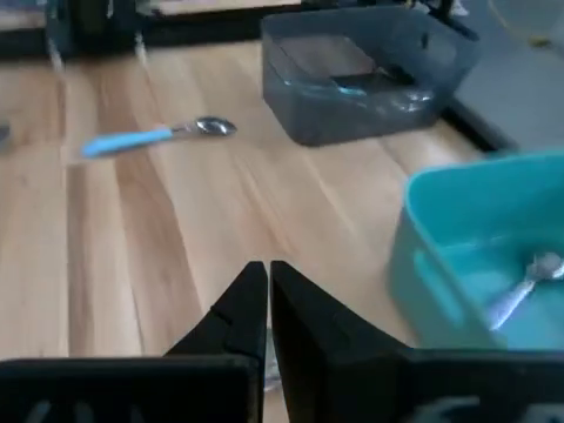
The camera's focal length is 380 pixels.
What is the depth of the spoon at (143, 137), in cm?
38.8
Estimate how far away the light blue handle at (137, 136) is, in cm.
37.6
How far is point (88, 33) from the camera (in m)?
0.48
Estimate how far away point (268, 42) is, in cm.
38.8
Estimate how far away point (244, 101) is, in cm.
44.3
